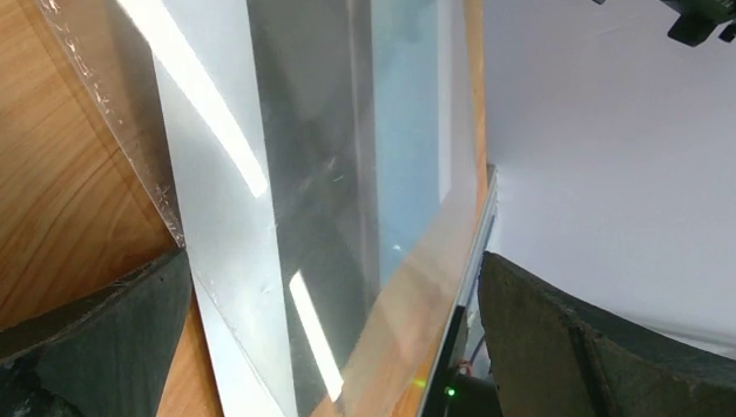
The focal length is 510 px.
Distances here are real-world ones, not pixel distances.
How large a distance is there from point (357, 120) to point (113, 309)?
0.171 meters

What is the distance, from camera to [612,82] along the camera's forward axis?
55.6 centimetres

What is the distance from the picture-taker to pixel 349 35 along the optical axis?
0.739ft

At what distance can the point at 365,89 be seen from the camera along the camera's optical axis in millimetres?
251

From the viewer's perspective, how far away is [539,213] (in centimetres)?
73.4

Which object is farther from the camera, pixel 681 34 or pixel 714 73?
pixel 714 73

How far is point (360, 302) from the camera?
0.291 m

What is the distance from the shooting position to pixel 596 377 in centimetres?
8.5

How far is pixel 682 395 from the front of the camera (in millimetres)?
65

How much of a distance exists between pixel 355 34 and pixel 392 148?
3.38 inches

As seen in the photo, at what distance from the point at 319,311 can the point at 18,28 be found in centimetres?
17.6

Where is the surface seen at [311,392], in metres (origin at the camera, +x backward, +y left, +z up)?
(-0.247, 0.028, -0.090)

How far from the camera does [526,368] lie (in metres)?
0.113

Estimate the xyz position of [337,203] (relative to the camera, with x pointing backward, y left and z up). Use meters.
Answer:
(-0.241, 0.015, 0.002)

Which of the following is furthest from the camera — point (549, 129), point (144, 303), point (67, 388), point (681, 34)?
point (549, 129)

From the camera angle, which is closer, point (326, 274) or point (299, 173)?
point (299, 173)

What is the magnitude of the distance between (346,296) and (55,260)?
0.175 meters

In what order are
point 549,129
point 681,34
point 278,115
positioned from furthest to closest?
1. point 549,129
2. point 681,34
3. point 278,115

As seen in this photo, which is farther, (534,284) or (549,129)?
(549,129)

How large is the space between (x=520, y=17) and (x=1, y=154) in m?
0.532

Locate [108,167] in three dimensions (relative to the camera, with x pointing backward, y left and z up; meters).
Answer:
(-0.121, 0.064, 0.010)

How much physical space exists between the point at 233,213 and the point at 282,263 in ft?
0.137

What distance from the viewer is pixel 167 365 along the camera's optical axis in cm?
12.7
